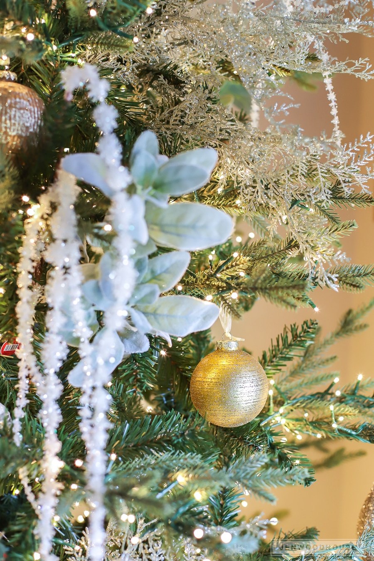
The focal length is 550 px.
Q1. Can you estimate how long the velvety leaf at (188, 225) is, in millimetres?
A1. About 82 mm

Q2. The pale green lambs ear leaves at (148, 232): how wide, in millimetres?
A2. About 139 mm

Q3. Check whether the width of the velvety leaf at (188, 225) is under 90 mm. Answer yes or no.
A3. Yes

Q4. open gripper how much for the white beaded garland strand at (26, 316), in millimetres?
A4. About 18 mm

